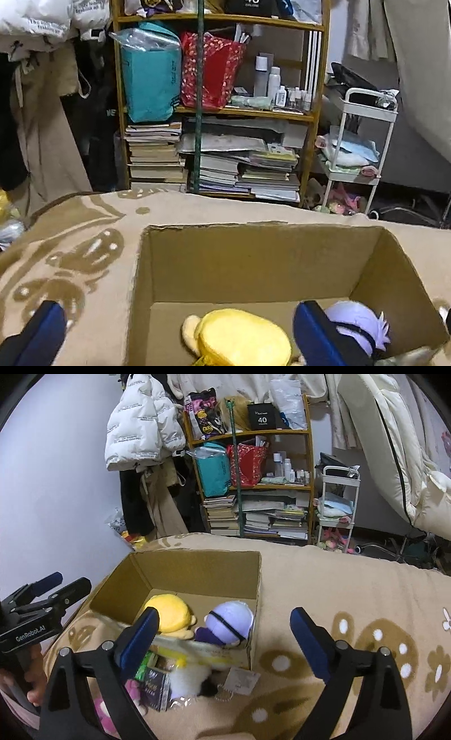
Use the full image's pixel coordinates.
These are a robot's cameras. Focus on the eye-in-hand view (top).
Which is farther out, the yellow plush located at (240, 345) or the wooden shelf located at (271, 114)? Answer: The wooden shelf
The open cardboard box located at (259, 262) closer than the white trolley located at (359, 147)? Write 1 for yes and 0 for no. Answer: 1
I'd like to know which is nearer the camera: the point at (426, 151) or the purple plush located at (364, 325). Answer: The purple plush located at (364, 325)
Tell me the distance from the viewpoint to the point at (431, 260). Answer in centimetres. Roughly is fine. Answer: 43 cm
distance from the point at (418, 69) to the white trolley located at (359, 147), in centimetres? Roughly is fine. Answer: 37 cm
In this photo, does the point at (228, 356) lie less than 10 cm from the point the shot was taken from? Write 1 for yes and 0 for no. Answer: 0
